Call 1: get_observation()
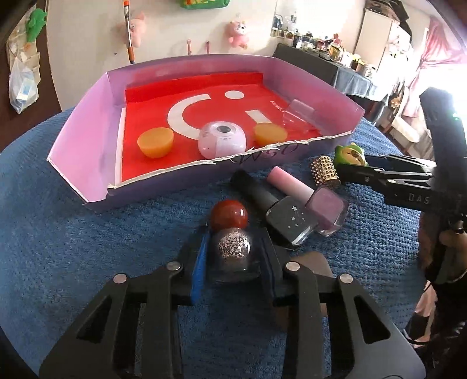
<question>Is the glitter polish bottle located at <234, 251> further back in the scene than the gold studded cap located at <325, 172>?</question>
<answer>No</answer>
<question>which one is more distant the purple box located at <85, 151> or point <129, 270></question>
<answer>purple box located at <85, 151></answer>
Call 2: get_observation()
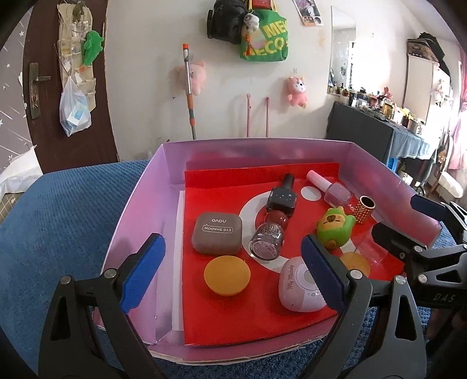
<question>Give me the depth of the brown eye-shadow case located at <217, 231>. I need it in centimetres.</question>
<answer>17.0</answer>
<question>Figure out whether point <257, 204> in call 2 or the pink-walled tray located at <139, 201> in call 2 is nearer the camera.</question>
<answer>pink-walled tray located at <139, 201> in call 2</answer>
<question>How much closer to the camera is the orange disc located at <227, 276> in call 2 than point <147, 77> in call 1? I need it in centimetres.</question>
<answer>9.7</answer>
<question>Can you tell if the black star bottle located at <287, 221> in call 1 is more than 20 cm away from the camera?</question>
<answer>No</answer>
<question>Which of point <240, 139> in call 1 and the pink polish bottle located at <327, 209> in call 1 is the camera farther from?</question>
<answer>point <240, 139> in call 1</answer>
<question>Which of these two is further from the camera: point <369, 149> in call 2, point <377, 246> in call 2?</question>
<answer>point <369, 149> in call 2</answer>
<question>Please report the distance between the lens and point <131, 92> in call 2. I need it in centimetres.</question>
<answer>102.4</answer>
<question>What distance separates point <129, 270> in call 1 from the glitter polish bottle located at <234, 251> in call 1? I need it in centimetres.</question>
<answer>7.5</answer>
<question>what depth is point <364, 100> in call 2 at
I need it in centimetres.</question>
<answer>115.7</answer>
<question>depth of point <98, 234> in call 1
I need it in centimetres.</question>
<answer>11.2</answer>
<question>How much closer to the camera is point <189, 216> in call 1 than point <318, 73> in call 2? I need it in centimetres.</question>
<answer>98.9</answer>
